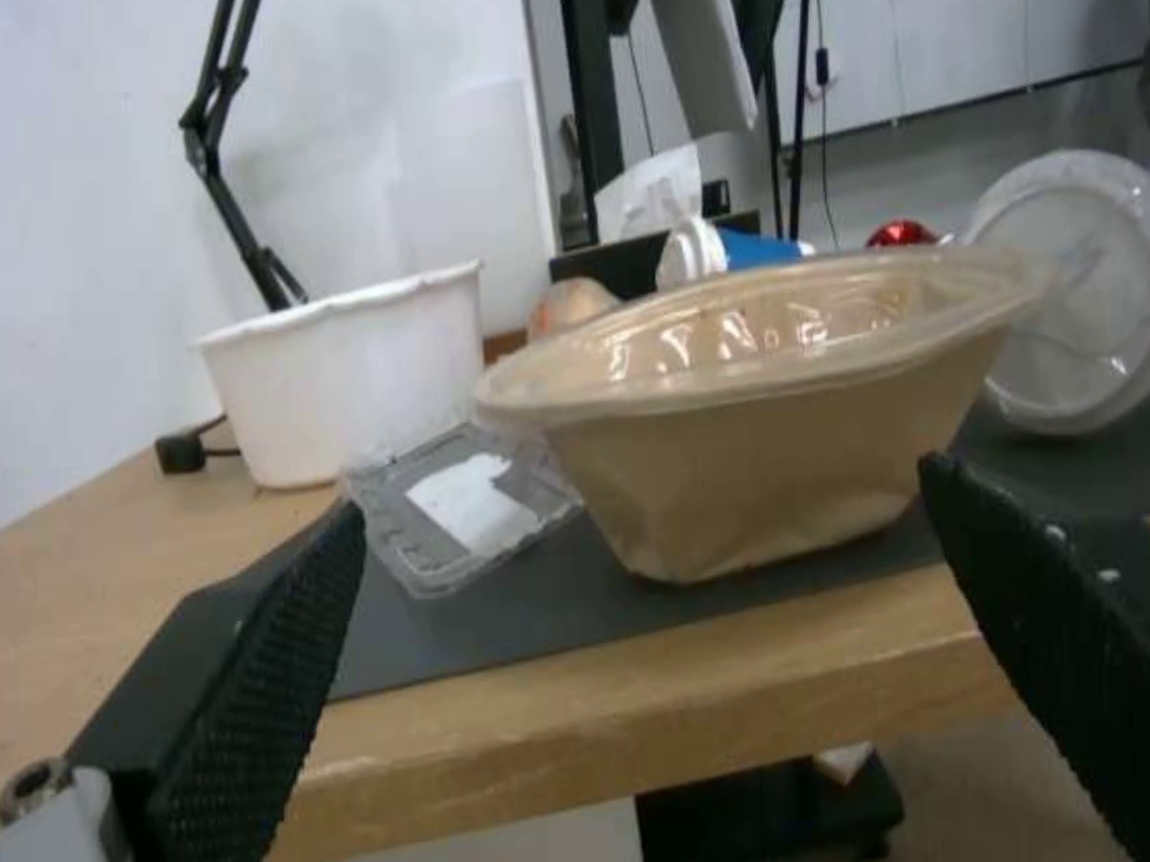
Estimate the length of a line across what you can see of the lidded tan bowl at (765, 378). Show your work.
Actual size ≈ 10.9 cm
Endpoints: (737, 274), (813, 549)
Apparent size = √((813 - 737)² + (549 - 274)²) = 285 px
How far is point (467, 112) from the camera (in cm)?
76.4
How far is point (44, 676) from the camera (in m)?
0.311
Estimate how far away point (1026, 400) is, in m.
0.277
